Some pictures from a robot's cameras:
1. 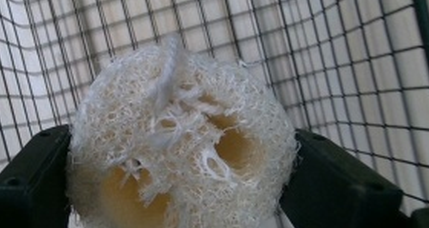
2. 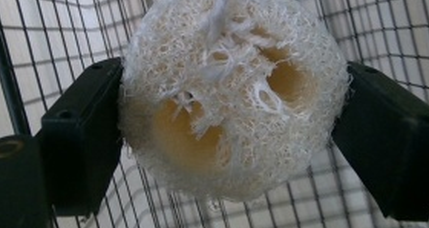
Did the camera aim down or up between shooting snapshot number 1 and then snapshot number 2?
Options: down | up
down
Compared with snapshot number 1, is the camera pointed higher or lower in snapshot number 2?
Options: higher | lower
lower
